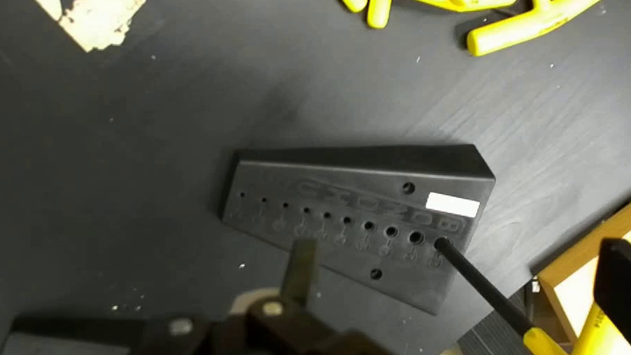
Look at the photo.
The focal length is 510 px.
Q1. Need the farther of the black panel at 358,239 and the spot at pixel 203,24 from the camera.
A1. The black panel at 358,239

Q2. How far is the spot at pixel 588,106 from where the picture was taken (inches)? A rough figure will do.
A2. Roughly 17 inches

Q3. Please give distance of the spot at pixel 75,279 from the table at 131,155. Report lengths in inches. A rough figure will do.
A3. Roughly 4 inches

Q4. What's the depth of the table at 131,155 in this frame (inches)? A rough figure will do.
A4. Roughly 14 inches

Q5. The spot at pixel 550,82 closer than the spot at pixel 154,112?
A5. No

Q6. From the camera, how far is the spot at pixel 157,134 (inches)? A rough figure will do.
A6. Roughly 14 inches

